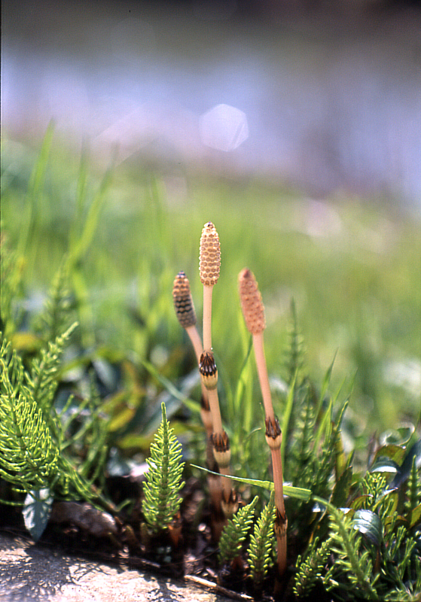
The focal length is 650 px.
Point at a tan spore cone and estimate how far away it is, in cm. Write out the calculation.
Location: (209, 255)
Endpoints: (209, 221), (209, 286)
Apparent size = 286 - 221 = 65 px
Real size ~ 2.7 cm
Depth = focal length * real size / apparent size = 650 * 2.7 / 65 = 27.0 cm
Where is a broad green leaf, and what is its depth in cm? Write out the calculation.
Location: (37, 512)
Endpoints: (34, 540), (41, 489)
Apparent size = sqrt((41 - 34)**2 + (540 - 489)**2) = 51 px
Real size ~ 2.5 cm
Depth = focal length * real size / apparent size = 650 * 2.5 / 51 = 31.9 cm
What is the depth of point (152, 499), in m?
0.29
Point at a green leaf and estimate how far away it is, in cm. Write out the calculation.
Location: (266, 485)
Endpoints: (190, 464), (309, 496)
Apparent size = sqrt((309 - 190)**2 + (496 - 464)**2) = 123 px
Real size ~ 5.5 cm
Depth = focal length * real size / apparent size = 650 * 5.5 / 123 = 29.1 cm
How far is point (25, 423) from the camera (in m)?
0.29
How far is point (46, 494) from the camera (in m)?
0.32
